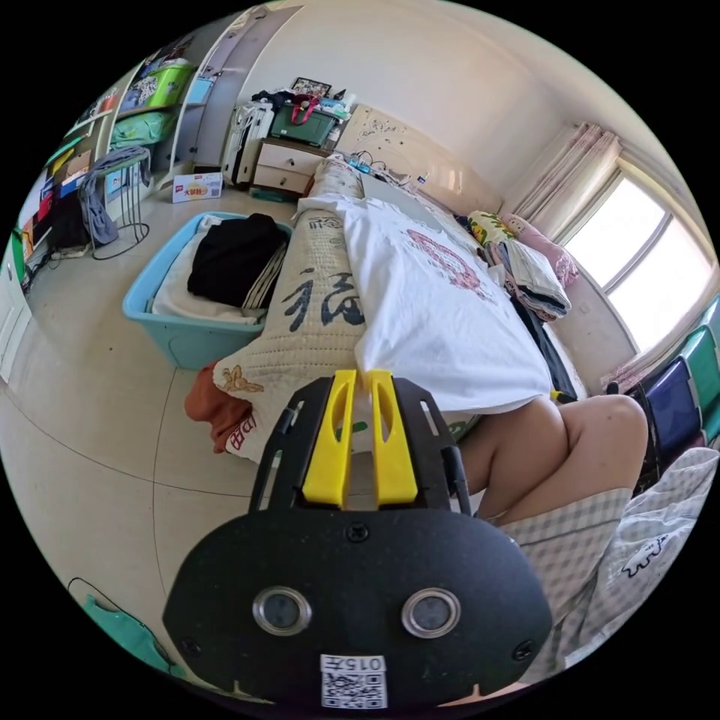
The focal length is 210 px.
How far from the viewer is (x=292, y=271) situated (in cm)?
24.6

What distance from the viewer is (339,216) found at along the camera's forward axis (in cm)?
35.3

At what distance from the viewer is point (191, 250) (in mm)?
443

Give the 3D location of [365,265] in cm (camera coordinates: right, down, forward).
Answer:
(0.3, -13.0, 25.0)

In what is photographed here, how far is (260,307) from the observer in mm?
466

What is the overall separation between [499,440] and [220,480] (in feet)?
2.061

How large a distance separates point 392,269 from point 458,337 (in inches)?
4.91

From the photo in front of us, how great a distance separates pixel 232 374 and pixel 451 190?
2.638 m

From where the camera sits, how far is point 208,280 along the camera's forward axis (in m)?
0.384

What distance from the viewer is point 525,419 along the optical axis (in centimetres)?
28.2

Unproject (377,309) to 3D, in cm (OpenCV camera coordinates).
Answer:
(1.4, -5.9, 20.5)

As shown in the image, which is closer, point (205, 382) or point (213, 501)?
point (205, 382)

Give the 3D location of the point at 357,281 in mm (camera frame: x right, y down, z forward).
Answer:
(-7, -99, 229)

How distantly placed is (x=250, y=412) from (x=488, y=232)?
1989 mm

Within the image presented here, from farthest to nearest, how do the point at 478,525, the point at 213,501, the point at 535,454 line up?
the point at 213,501 > the point at 535,454 > the point at 478,525

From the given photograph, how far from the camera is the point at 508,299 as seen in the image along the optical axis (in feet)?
1.940

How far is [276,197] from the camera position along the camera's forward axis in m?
1.237

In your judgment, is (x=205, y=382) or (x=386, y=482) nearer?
(x=386, y=482)

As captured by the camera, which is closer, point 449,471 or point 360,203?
point 449,471

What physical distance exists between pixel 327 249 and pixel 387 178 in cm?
163.6

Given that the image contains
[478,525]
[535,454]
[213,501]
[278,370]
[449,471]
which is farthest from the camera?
[213,501]

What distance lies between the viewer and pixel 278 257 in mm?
543

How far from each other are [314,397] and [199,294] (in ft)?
1.641
